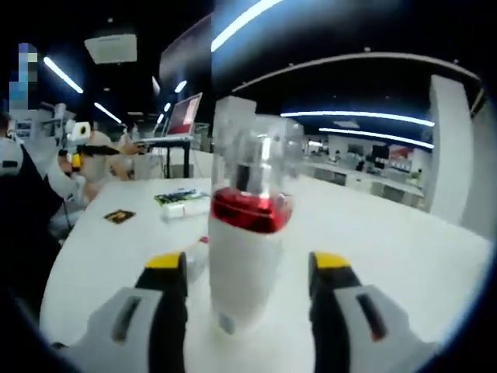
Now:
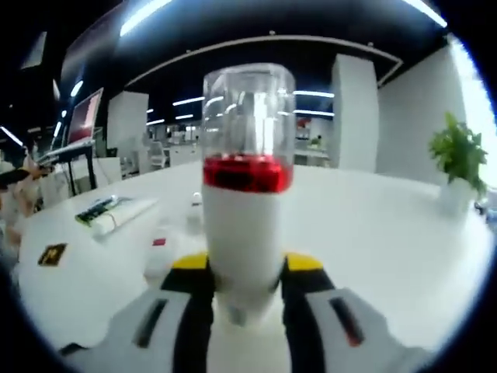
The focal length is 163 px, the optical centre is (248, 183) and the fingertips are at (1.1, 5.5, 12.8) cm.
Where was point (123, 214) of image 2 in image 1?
[196, 207]
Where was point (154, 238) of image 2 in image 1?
[203, 235]
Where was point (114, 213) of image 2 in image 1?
[188, 204]
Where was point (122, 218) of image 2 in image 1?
[194, 210]
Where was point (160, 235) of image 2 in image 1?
[206, 234]
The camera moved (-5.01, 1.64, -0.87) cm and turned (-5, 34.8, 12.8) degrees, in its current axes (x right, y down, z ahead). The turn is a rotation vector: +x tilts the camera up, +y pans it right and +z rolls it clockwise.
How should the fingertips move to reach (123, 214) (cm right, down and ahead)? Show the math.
Same point in image 1: (196, 207)
Lens distortion: too large to triangulate
Estimated depth ≈ 23.1 cm
Right of the camera ≈ -22.7 cm
Down from the camera ≈ 5.7 cm
Offset = (right, down, depth) − fingertips = (-22.7, 5.7, 23.1) − (1.1, 5.5, 12.8) = (-23.8, 0.2, 10.3) cm
Between the fingers? no
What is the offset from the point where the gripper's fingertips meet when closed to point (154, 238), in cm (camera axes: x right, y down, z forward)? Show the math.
Same point in image 1: (203, 235)
Lens distortion: too large to triangulate
Estimated depth ≈ 16.2 cm
Right of the camera ≈ -11.0 cm
Down from the camera ≈ 6.5 cm
Offset = (right, down, depth) − fingertips = (-11.0, 6.5, 16.2) − (1.1, 5.5, 12.8) = (-12.1, 1.0, 3.4) cm
Between the fingers? no
